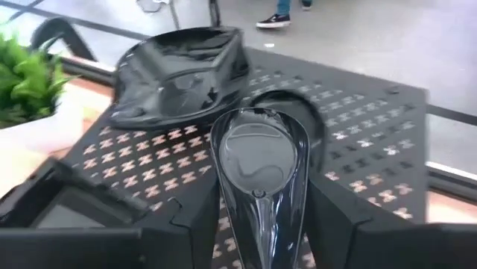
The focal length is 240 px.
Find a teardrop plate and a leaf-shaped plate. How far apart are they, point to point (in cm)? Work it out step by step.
Teardrop plate: at (256, 161), depth ≈ 9.7 cm
Leaf-shaped plate: at (179, 75), depth ≈ 16.8 cm
Difference in the image plane ≈ 7.1 cm
Depth difference = 16.8 - 9.7 = 7.1 cm
Straight-line distance = √(difference in the image plane² + depth difference²) = √(7.1² + 7.1²) = 10.0 cm
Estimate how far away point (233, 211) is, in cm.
8.9
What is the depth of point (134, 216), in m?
0.121
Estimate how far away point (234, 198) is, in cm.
9.0
